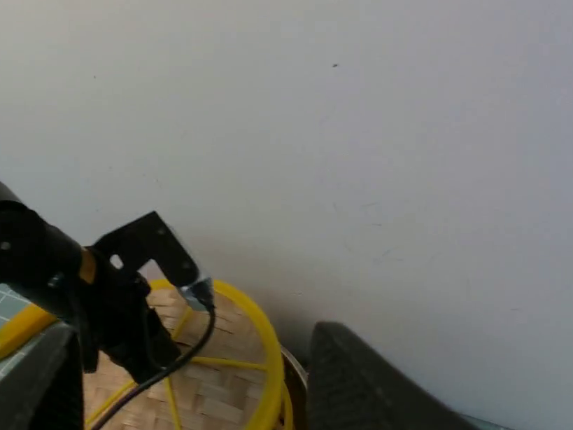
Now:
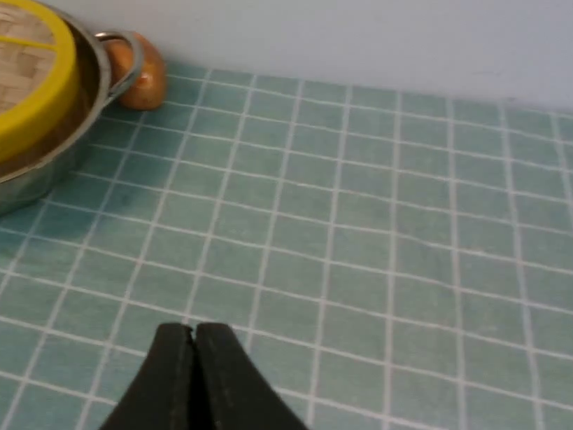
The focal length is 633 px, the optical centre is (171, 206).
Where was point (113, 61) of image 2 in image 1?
hidden
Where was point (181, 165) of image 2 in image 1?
out of view
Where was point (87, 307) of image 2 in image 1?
out of view
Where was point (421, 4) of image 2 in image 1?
out of view
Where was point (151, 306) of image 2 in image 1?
out of view
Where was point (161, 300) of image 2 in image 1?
out of view
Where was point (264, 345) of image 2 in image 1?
out of view
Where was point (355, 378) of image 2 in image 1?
out of view
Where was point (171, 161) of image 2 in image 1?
out of view
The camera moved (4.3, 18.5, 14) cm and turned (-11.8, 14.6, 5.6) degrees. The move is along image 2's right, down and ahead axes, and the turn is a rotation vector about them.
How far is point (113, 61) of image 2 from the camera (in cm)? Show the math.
Match in image 1: hidden, so can't triangulate
Depth by eye ≈ 58.5 cm
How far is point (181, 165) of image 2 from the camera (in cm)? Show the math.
Match in image 1: out of view, so can't triangulate
Depth by eye ≈ 58.2 cm
